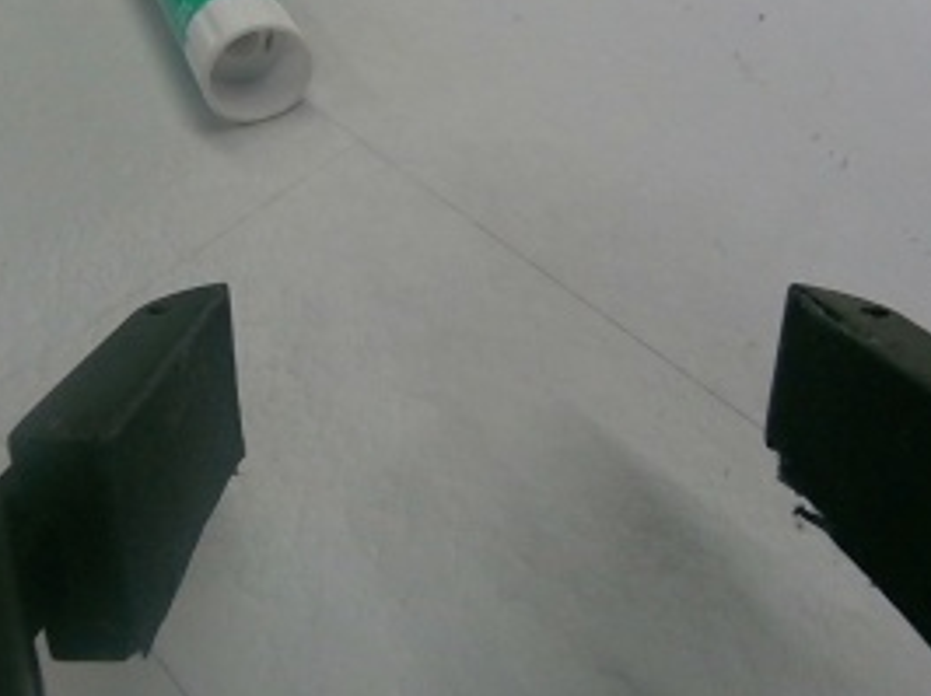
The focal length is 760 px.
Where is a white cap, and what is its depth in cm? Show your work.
Position in the image: (250, 57)
Endpoints: (197, 80), (297, 30)
Size in the image = sqrt((297 - 197)^2 + (80 - 30)^2) = 112 px
Real size: about 2.4 cm
Distance = focal length * real size / size in the image = 760 * 2.4 / 112 = 16.3 cm
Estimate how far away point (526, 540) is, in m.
0.12
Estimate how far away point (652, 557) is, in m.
0.12
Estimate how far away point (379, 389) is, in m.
0.13
